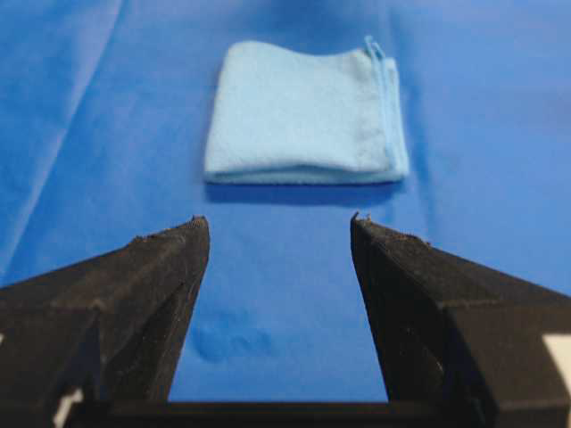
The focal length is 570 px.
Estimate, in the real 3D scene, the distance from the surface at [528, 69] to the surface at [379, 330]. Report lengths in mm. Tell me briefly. ~429 millimeters
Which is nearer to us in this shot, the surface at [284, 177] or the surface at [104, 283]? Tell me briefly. Going with the surface at [104, 283].
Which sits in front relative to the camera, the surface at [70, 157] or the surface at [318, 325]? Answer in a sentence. The surface at [318, 325] is in front.
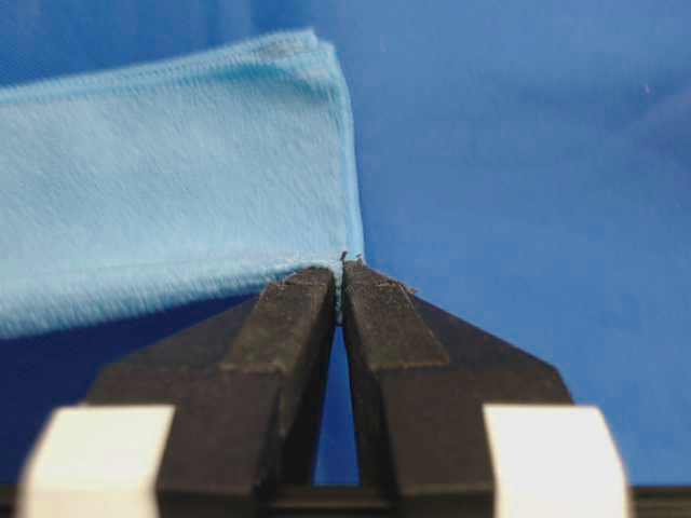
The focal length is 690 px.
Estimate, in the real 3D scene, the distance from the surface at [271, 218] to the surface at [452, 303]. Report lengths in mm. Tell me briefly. ~57 millimeters
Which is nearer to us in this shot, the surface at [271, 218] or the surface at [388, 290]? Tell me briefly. Going with the surface at [388, 290].
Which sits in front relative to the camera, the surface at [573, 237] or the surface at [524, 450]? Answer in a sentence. The surface at [524, 450] is in front.
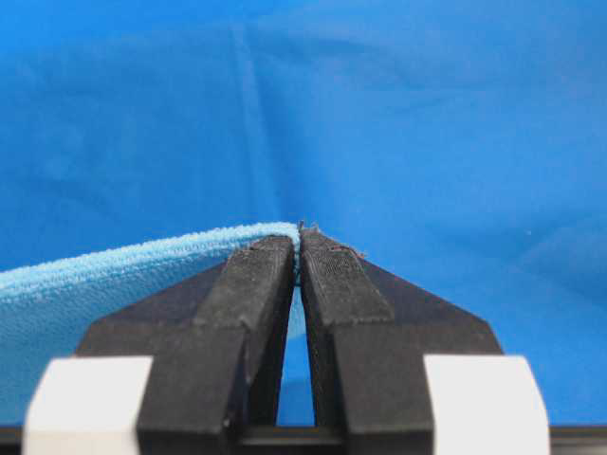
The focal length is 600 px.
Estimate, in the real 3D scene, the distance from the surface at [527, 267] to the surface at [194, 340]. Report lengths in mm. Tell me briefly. ~246 millimeters
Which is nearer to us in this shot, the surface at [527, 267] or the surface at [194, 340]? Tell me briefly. Going with the surface at [194, 340].
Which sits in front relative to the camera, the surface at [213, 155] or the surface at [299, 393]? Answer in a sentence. The surface at [299, 393] is in front.
